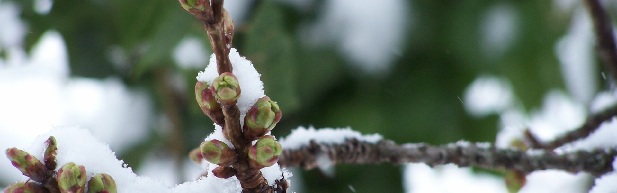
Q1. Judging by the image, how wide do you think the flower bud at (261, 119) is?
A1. approx. 0.7 cm

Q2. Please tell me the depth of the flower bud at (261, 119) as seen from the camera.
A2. approx. 15.8 cm

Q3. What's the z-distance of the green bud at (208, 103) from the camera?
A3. approx. 15.8 cm

